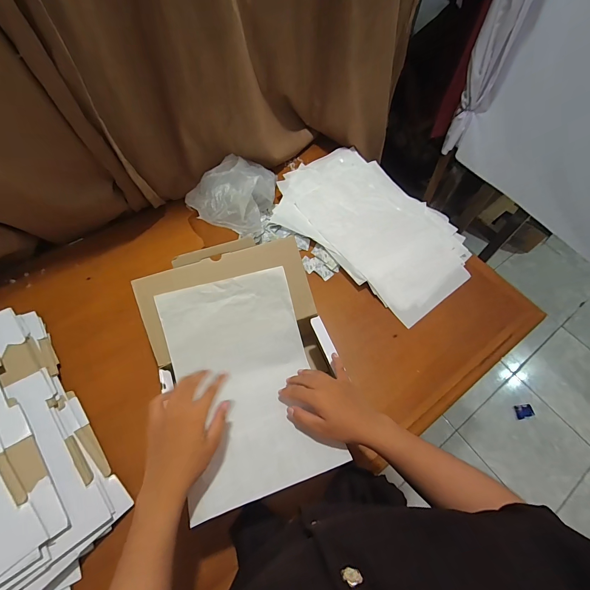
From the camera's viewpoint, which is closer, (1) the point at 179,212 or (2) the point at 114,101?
(2) the point at 114,101

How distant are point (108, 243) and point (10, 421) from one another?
411mm

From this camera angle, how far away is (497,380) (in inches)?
51.60

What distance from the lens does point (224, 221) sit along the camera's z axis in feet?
2.158

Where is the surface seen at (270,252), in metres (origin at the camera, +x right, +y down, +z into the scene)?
(-0.042, -0.073, 0.529)

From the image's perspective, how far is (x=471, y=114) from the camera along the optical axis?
83.7 centimetres

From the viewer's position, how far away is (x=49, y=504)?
0.436 metres

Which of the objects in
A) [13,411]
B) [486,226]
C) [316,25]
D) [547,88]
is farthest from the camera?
[486,226]

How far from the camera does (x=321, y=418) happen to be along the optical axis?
412 mm

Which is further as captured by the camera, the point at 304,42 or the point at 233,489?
the point at 304,42

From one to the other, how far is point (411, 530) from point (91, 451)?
503 mm

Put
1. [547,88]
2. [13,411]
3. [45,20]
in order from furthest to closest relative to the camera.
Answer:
[547,88] > [13,411] > [45,20]

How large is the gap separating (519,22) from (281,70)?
522 millimetres

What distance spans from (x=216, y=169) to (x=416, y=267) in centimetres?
49.9

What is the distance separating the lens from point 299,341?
53.3 centimetres

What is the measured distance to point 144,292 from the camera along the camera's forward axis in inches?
19.23

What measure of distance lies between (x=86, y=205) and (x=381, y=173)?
0.706 meters

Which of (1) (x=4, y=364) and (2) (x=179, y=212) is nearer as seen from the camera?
(1) (x=4, y=364)

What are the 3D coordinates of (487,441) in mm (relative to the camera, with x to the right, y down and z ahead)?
(750, 571, 1203)

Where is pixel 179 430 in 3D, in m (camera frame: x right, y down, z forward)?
(-0.136, 0.159, 0.362)

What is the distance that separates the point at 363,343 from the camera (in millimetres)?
631

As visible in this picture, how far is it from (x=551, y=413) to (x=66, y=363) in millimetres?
1615

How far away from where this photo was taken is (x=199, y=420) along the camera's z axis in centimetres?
37.6
